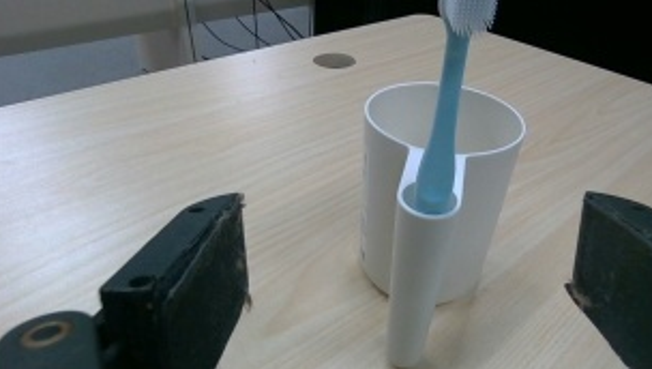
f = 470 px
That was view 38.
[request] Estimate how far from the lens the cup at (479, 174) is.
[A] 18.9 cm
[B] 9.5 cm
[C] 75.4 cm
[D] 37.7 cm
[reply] A
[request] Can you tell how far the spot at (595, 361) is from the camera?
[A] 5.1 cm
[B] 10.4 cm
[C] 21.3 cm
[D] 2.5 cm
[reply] C
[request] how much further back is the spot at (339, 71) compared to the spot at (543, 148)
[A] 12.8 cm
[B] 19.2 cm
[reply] A
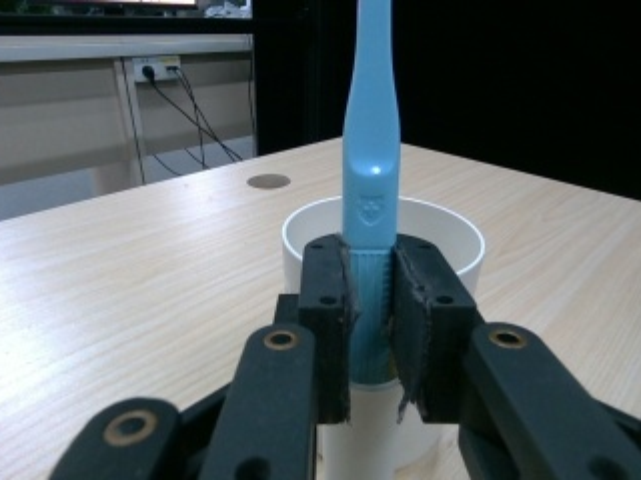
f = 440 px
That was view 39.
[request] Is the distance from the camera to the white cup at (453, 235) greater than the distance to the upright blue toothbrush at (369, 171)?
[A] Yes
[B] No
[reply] A
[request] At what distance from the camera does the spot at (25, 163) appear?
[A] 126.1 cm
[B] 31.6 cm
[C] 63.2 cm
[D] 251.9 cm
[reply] A
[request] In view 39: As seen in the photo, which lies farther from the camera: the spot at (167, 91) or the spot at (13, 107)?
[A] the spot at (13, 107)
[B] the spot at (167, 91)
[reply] B
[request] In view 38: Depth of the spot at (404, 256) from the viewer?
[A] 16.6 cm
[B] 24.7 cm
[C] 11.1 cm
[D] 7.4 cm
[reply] A
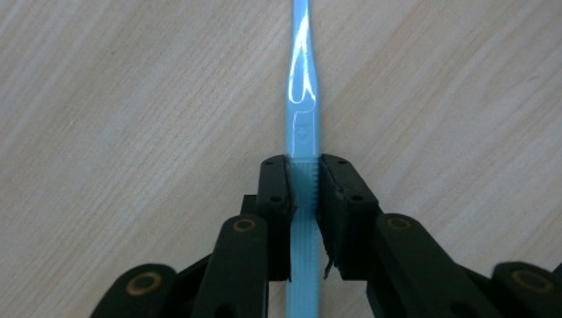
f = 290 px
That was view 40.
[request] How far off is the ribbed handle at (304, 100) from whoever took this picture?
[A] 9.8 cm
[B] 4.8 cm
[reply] A
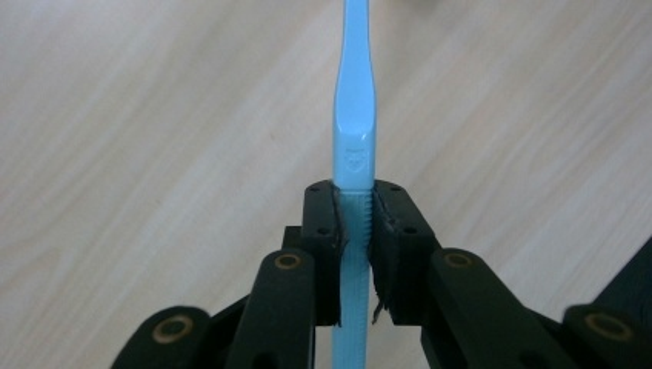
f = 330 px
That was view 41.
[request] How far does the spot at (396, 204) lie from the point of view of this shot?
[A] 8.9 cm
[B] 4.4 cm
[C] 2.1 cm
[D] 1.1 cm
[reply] A
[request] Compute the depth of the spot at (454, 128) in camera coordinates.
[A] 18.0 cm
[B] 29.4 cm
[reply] A
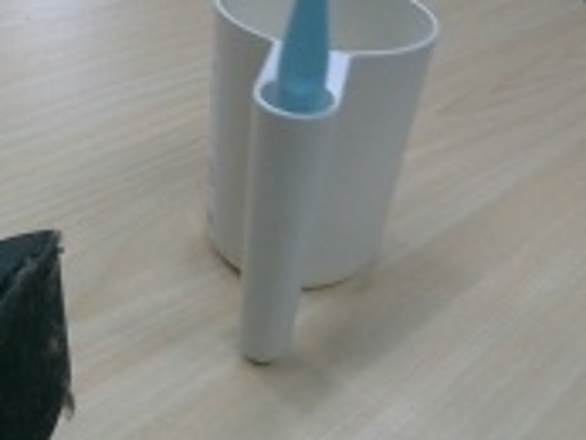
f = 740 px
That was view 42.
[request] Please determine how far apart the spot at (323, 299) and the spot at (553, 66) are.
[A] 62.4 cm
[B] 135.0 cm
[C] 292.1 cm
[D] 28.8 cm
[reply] D
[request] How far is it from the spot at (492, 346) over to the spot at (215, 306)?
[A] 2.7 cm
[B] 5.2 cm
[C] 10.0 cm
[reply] C
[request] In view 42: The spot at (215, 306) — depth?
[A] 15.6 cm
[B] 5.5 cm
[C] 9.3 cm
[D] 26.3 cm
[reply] D
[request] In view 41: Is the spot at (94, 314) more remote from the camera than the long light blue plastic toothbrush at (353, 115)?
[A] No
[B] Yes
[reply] B
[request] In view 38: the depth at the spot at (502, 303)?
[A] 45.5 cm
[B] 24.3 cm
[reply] B
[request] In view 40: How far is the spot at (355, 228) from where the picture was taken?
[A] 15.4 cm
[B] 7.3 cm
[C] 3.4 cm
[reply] B
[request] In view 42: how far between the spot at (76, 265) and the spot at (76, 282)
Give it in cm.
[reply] 1.0 cm.
